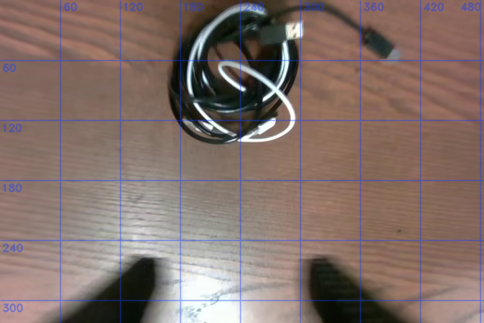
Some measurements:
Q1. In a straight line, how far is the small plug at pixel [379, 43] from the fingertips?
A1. From the fingertips, the distance to the small plug at pixel [379, 43] comes to 0.266 m.

